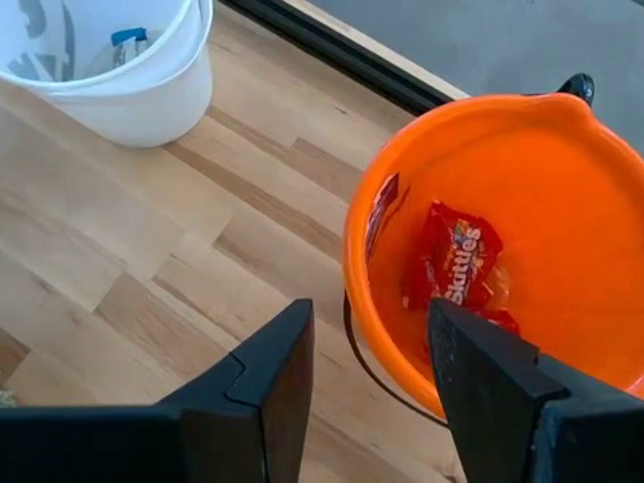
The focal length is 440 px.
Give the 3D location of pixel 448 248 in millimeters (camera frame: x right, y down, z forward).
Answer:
(92, 5, 313)

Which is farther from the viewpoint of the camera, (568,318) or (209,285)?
(209,285)

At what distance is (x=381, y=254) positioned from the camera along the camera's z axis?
32.0cm

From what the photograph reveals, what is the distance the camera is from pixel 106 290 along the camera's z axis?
0.333 m

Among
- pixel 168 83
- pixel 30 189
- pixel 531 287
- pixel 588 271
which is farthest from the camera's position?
pixel 30 189

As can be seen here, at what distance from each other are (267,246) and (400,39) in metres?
1.253

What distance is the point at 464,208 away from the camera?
312 mm

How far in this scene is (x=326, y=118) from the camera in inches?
14.43

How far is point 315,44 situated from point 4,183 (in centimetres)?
27.7

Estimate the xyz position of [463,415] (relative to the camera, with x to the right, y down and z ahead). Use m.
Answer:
(0.027, 0.034, 0.083)

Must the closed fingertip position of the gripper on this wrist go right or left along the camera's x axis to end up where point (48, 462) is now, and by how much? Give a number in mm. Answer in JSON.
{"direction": "left", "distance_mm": 37}

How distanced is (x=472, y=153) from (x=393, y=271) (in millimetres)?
110

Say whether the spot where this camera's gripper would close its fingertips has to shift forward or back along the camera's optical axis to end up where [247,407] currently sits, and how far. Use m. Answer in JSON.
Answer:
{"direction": "back", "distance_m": 0.051}

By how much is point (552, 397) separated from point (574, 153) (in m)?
0.210

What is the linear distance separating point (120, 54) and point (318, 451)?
0.353m

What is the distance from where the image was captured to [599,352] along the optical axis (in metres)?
0.224

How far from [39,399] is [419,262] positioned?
29.1cm

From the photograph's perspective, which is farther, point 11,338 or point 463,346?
point 11,338

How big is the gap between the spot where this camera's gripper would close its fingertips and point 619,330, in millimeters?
184

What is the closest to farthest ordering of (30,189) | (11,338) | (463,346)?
1. (463,346)
2. (11,338)
3. (30,189)

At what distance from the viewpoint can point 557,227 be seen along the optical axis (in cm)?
27.2

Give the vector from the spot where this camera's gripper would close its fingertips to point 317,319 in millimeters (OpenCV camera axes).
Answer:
(-18, 41, 220)

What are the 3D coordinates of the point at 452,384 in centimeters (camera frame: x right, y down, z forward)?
(2.7, 2.9, 8.8)

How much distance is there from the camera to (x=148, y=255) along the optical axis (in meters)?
0.339

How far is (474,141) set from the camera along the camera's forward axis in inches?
9.50

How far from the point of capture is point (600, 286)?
245 millimetres

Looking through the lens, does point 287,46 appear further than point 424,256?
Yes
